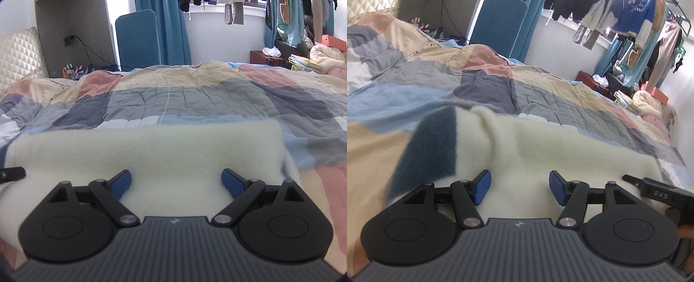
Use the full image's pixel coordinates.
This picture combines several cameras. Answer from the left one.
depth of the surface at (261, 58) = 153.0 cm.
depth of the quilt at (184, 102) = 38.9 cm.
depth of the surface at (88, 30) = 104.1 cm.
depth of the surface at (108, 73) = 61.0 cm.
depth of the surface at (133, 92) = 47.7 cm.
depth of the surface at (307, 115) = 26.6 cm.
